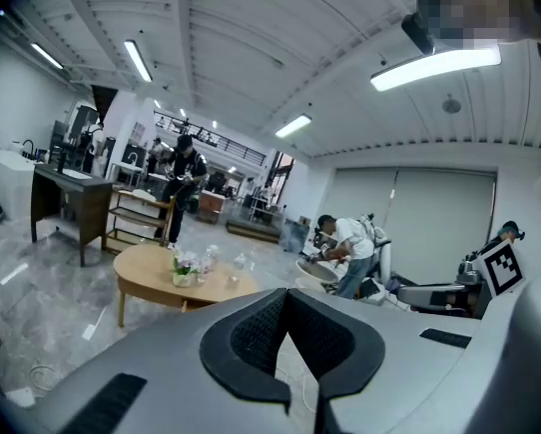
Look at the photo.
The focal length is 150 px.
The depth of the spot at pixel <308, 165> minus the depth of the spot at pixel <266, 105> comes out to 1.88 m.
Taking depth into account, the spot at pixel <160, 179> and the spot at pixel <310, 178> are 3.92 m apart.
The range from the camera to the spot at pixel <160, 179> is 3.09 m.
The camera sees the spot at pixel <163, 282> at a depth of 0.73 m.
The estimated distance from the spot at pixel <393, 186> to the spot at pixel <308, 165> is 2.68 m.
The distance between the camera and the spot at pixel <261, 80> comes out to 1.94 m.
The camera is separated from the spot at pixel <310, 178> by 4.28 m.
